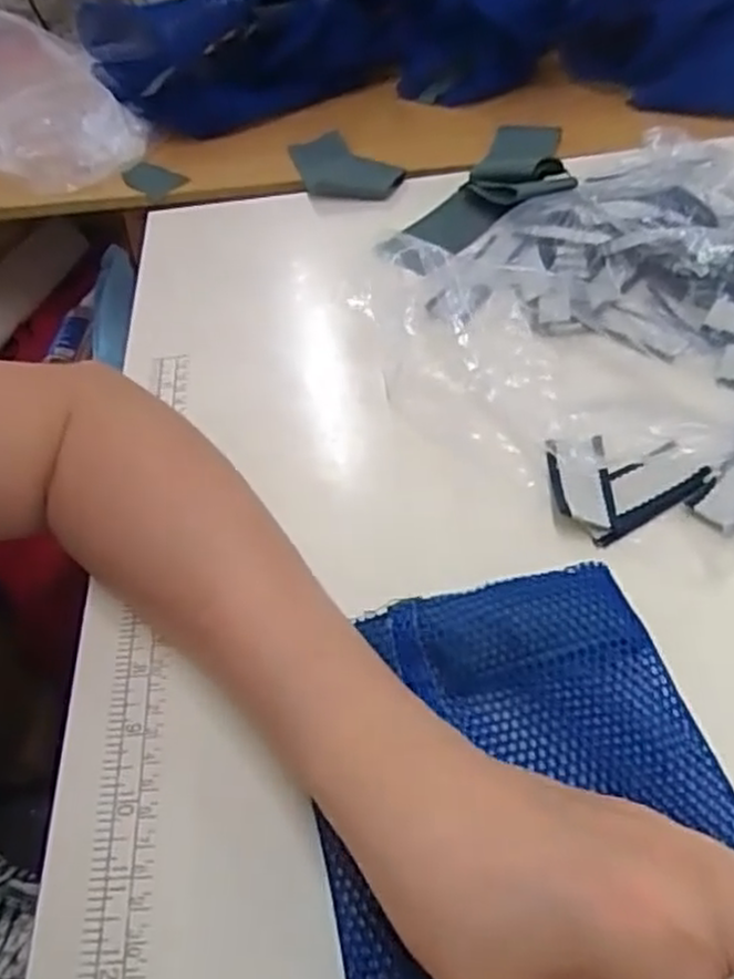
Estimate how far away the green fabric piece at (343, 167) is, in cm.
60.1
